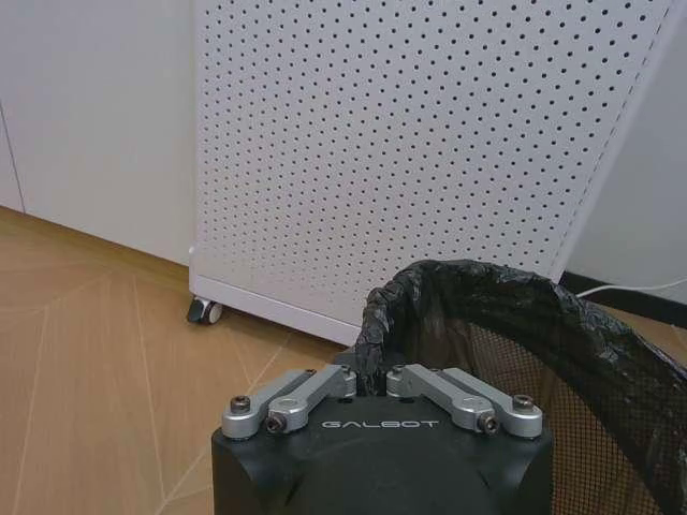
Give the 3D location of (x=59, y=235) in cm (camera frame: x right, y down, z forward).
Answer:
(-64.2, -6.2, 93.8)

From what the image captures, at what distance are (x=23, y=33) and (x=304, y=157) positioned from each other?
0.523m

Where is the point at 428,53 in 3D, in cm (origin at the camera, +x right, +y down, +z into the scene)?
(9.3, -23.5, 47.0)

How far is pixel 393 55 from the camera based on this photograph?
48.1 cm

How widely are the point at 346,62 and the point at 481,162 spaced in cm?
20.0

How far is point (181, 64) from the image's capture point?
613mm

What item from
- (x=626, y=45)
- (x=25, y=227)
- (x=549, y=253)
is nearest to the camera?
(x=626, y=45)

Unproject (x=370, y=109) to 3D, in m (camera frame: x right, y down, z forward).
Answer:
(0.031, -0.187, 0.515)

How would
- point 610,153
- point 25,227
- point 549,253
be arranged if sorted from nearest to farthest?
point 610,153 < point 549,253 < point 25,227

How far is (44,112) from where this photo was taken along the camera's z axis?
2.370ft

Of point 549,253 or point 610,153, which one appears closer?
point 610,153

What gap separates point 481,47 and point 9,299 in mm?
841

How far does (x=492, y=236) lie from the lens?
0.536m

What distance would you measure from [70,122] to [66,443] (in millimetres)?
521

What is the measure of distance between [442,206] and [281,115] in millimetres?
241

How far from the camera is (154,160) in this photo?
2.291ft

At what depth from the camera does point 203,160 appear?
2.017ft

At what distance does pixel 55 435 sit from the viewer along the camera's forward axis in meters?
0.527

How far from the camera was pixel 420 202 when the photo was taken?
0.545 metres

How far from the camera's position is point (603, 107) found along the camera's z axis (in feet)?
1.455

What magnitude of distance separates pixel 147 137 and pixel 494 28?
0.539 m

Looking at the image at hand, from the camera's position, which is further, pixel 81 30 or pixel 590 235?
pixel 590 235

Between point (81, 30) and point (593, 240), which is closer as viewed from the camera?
point (81, 30)
